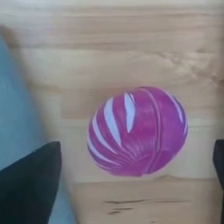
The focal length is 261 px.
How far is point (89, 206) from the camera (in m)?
0.176
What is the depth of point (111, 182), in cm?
17.5
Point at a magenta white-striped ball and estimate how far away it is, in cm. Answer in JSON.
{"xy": [138, 131], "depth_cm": 12.3}
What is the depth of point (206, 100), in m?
0.173
